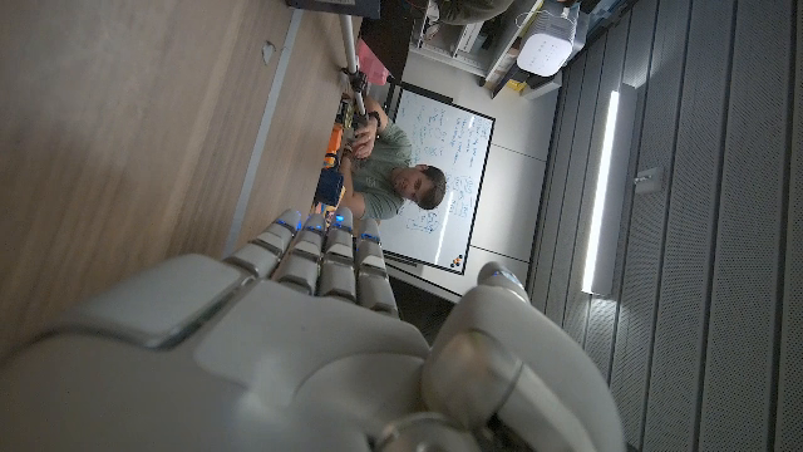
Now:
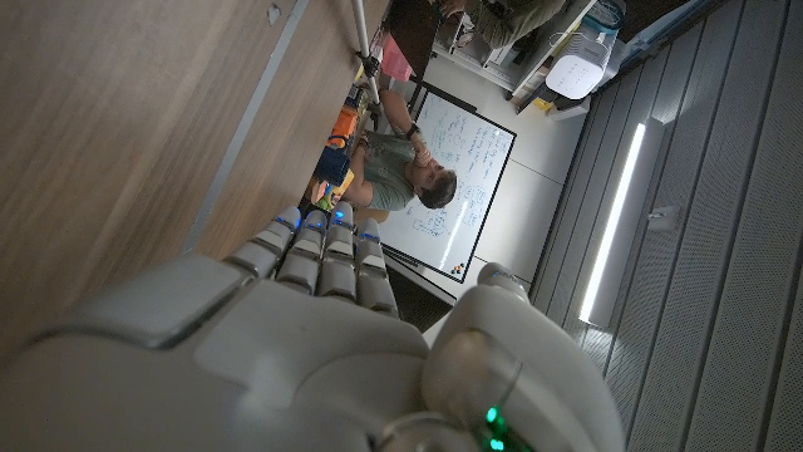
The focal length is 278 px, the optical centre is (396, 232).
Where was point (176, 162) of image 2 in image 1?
[187, 240]
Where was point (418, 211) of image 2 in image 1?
[410, 211]
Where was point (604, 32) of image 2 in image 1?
[567, 6]
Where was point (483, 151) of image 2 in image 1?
[465, 140]
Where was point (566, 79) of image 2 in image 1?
[537, 58]
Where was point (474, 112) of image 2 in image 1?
[451, 103]
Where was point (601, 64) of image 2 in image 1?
[569, 38]
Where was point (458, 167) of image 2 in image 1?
[443, 161]
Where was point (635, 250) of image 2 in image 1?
[626, 215]
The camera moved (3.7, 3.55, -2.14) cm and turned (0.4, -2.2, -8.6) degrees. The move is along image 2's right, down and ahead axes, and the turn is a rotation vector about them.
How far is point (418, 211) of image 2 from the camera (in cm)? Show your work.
In image 1: (410, 211)
Lens distortion: small
With the camera's turn undone = (410, 211) rotated by (-0.4, 2.2, 8.6) degrees = (424, 216)
Parallax in x = 424 - 418 = 6 px, too small to triangulate
Depth ~ 219.0 cm
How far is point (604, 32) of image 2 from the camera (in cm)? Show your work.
In image 1: (567, 6)
Lens distortion: small, but non-square pixels can throw off triangulation
Depth ~ 187.3 cm
